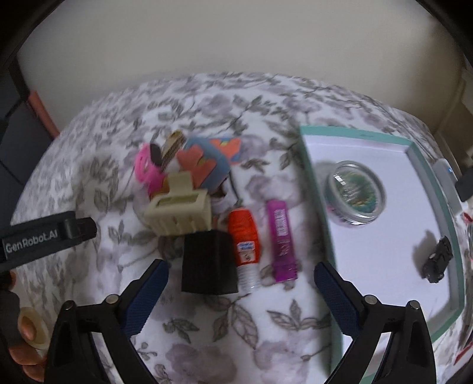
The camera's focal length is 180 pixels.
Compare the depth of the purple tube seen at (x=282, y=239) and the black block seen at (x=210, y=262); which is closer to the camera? Closer: the black block
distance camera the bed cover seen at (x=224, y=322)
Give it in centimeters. It's about 13.9 centimeters away.
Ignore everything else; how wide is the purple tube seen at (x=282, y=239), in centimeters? 2.0 centimeters or so.
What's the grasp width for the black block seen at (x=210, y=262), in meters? Probably around 0.044 meters.
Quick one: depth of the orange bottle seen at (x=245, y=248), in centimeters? Estimated at 15.1 centimeters.
